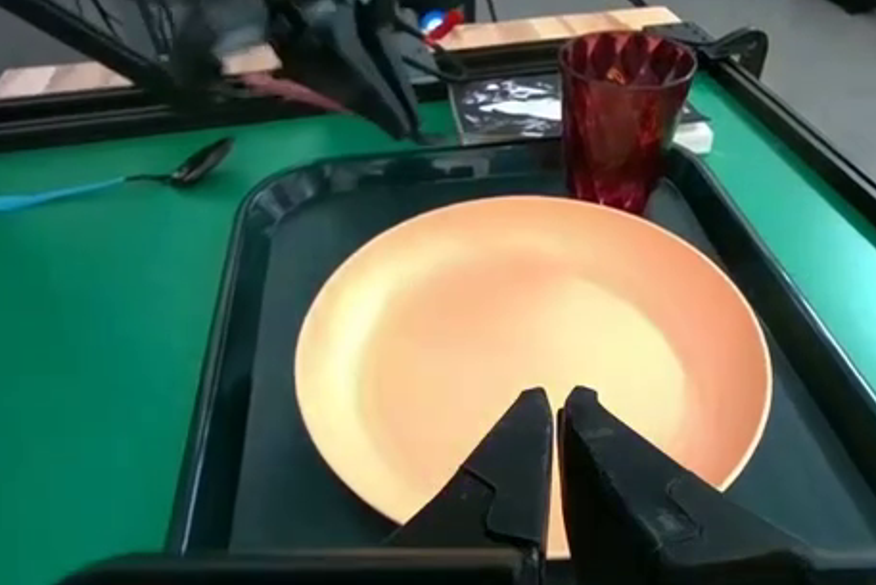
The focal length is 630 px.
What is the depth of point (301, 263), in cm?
42.0
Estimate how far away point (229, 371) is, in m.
0.338
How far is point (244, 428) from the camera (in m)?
0.325
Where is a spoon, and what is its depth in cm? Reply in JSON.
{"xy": [200, 162], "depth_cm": 49.6}
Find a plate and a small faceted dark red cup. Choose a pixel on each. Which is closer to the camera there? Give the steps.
Plate: pixel (520, 292), depth ≈ 38.0 cm
Small faceted dark red cup: pixel (627, 70), depth ≈ 43.9 cm
Compare the depths: 38.0 < 43.9
Closer: plate
